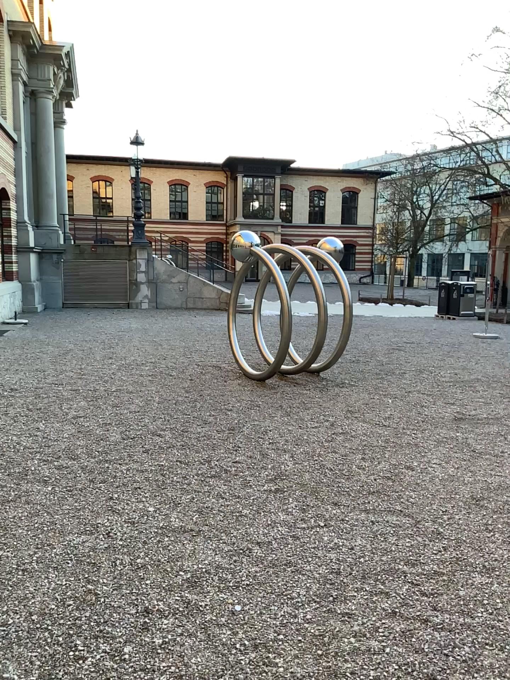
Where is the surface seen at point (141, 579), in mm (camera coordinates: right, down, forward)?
(-586, 1277, 2914)

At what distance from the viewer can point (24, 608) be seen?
8.73 feet

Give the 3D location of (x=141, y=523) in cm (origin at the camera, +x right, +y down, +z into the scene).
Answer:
(-71, 120, 353)

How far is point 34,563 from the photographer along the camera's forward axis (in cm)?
306

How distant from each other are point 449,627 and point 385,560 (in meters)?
0.61

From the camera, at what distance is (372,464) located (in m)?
4.64

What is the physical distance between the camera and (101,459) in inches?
180

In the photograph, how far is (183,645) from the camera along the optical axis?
7.96 feet

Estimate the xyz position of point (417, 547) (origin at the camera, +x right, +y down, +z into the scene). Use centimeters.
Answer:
(97, 127, 334)

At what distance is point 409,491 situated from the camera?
4156 millimetres

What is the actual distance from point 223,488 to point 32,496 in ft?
4.36

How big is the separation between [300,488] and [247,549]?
3.27 feet

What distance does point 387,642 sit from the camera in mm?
2475

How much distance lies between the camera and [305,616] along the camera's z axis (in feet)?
8.71

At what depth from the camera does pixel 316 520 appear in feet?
12.0
